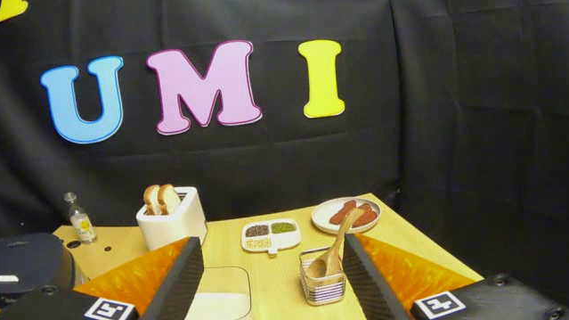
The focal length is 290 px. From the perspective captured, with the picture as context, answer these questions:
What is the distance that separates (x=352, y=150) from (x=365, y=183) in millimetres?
185

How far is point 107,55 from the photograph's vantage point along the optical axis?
0.712m

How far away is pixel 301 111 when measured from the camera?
1016 mm

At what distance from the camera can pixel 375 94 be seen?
1099 millimetres

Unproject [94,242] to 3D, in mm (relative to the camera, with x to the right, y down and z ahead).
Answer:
(-590, 334, 731)

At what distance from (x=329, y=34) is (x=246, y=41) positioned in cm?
34.7

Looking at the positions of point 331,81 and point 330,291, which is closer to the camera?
point 330,291

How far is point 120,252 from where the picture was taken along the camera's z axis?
2.322 ft

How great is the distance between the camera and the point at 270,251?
0.685 metres

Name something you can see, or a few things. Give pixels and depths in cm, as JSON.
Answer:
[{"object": "plate", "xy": [323, 218], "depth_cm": 82.8}, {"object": "chopstick holder", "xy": [322, 287], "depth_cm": 46.3}, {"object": "small bottle", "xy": [81, 218], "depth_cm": 67.7}, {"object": "divided dish", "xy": [271, 234], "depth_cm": 76.8}, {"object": "toaster", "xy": [172, 217], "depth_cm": 62.1}]

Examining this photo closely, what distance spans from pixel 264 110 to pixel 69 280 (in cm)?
81.9

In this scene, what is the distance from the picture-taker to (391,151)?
3.906ft

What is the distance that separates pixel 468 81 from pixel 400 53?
0.356 metres

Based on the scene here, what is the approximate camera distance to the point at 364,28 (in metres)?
1.041

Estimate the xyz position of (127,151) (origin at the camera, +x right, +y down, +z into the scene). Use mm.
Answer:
(-502, -15, 821)

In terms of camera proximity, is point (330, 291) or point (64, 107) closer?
point (330, 291)

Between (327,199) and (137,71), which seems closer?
(137,71)

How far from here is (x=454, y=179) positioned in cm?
99.2
